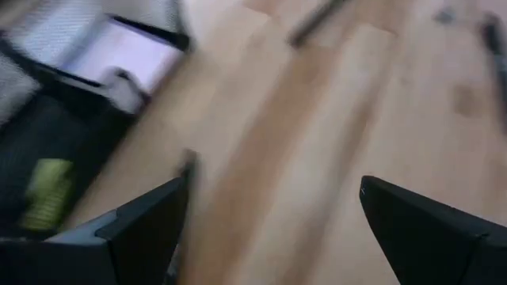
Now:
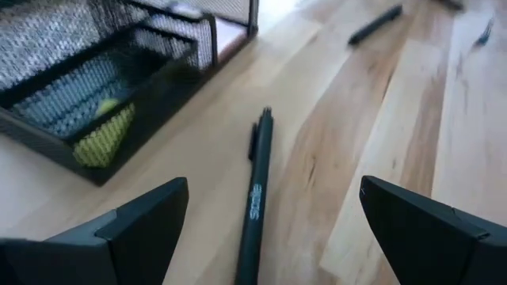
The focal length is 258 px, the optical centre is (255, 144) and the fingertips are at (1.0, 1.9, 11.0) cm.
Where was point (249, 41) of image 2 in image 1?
[187, 54]
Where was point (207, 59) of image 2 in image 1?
[134, 102]
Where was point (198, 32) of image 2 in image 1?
[110, 93]
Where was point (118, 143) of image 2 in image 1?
[62, 207]
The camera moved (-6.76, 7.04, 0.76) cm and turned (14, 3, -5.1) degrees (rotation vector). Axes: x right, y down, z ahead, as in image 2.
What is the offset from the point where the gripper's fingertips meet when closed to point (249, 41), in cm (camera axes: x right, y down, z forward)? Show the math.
Match in image 1: (187, 54)
Lens distortion: small
Without the rotation = (187, 54) rotated by (-14, -3, 5.1) degrees = (182, 114)
Shift in y = 114 - 41 = 73 px
Pixels from centre = 114 - 144 = -30 px
Depth = (focal length * move down - pixels from centre * move ahead) / shift = (258 * 7.04 - (-30) * 0.76) / 73 = (1816.32 - (-22.8)) / 73 = 1839.12 / 73 = 25.2 cm
Right of the camera ≈ -0.5 cm
Down from the camera ≈ -10.2 cm
Offset = (right, down, depth) - fingertips = (-0.5, -10.2, 25.2) - (1.0, 1.9, 11.0) = (-1.5, -12.1, 14.2) cm
If I closed now, would that point be between the fingertips? no
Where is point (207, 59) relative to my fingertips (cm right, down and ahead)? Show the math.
Match in image 1: (134, 102)
Lens distortion: small
Without the rotation = (134, 102) rotated by (-14, -3, 5.1) degrees = (121, 154)
Shift in y = 154 - 59 = 95 px
Pixels from centre = 154 - 144 = 10 px
Depth = (focal length * move down - pixels from centre * move ahead) / shift = (258 * 7.04 - 10 * 0.76) / 95 = (1816.32 - 7.6) / 95 = 1808.72 / 95 = 19.0 cm
Right of the camera = (x - centre x) * depth / focal length = (207 - 255) * 19.0 / 258 = -3.5 cm
Down from the camera = (y - centre y) * depth / focal length = (59 - 144) * 19.0 / 258 = -6.3 cm
Offset = (right, down, depth) - fingertips = (-3.5, -6.3, 19.0) - (1.0, 1.9, 11.0) = (-4.5, -8.2, 8.0) cm
If I closed now, would that point be between the fingertips? no
